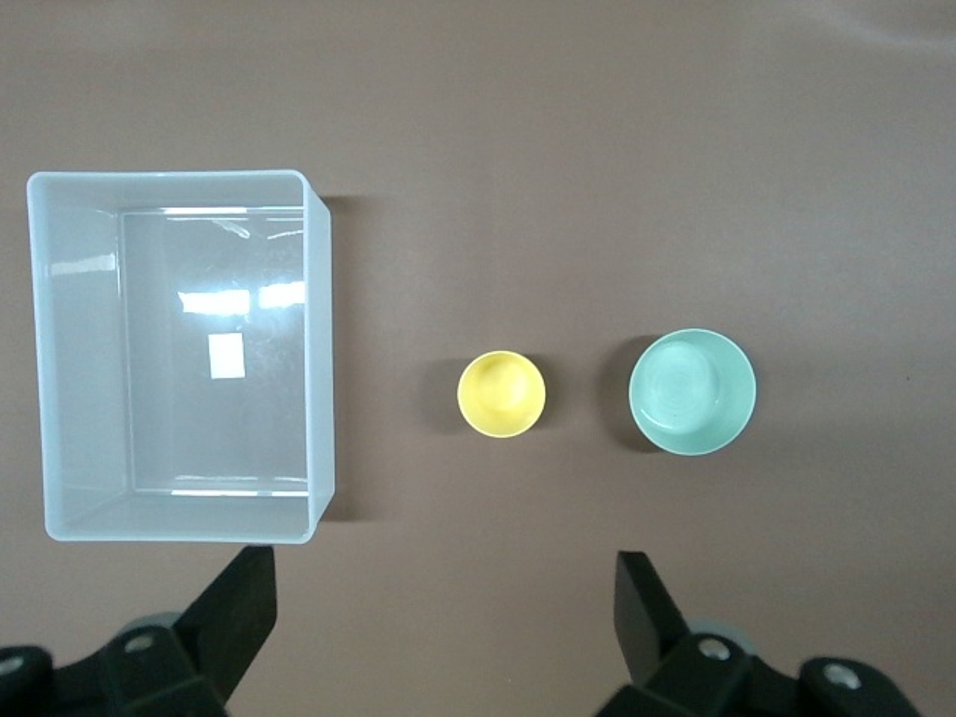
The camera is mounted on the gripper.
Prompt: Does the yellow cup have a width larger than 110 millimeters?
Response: No.

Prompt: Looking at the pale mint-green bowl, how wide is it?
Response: About 119 millimeters.

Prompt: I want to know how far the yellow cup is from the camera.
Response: About 586 millimeters.

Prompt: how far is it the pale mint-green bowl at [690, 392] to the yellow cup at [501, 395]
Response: About 193 millimeters.

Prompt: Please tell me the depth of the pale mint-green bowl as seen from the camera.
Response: About 587 millimeters.

